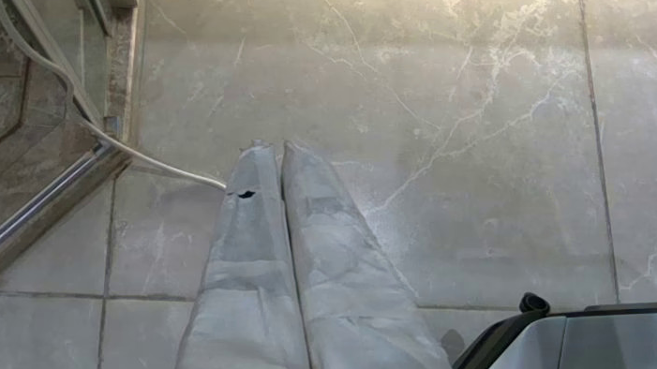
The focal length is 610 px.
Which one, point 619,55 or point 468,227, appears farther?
point 619,55

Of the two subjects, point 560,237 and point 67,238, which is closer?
point 67,238

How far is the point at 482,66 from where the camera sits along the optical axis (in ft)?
2.568

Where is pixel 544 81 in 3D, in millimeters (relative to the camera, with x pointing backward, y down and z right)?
(-790, -123, 250)

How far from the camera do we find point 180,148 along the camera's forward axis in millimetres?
689

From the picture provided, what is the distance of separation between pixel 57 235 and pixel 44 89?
0.556ft

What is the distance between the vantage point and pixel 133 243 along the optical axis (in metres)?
0.649

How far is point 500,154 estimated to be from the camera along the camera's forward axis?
75.4 cm

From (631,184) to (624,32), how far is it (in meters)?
0.196

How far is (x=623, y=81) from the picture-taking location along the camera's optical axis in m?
0.805

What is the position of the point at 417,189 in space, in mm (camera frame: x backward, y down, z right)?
(-726, 7, 96)

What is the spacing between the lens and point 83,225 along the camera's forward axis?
64.4 cm

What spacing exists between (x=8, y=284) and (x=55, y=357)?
0.095 metres

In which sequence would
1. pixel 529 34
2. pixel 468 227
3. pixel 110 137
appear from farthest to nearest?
pixel 529 34, pixel 468 227, pixel 110 137

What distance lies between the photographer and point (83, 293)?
24.61 inches

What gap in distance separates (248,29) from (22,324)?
42.9 cm

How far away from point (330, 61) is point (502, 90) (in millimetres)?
208

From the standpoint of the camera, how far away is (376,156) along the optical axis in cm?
72.8

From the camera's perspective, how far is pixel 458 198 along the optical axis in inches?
28.77

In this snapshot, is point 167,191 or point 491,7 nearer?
point 167,191

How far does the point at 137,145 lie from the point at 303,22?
0.253m

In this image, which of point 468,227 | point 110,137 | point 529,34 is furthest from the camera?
point 529,34

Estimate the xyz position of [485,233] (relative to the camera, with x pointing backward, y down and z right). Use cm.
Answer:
(-72.4, 5.6, 16.9)
